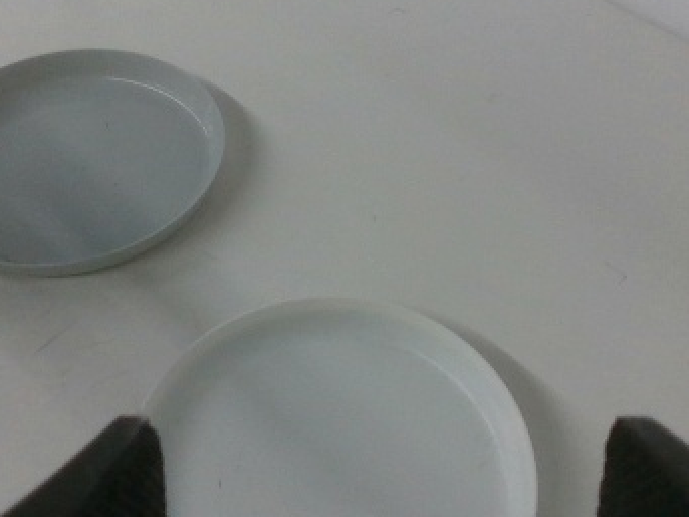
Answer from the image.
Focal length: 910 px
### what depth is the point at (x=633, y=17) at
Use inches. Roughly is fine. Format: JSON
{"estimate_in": 25}

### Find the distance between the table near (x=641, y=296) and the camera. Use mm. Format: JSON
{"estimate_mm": 495}

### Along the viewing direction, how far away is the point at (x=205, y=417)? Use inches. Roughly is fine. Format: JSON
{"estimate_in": 18}

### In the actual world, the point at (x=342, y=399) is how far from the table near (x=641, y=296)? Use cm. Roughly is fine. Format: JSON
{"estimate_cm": 17}

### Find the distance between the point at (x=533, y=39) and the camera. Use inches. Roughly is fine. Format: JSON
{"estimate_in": 24}

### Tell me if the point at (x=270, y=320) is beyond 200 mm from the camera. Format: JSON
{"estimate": true}

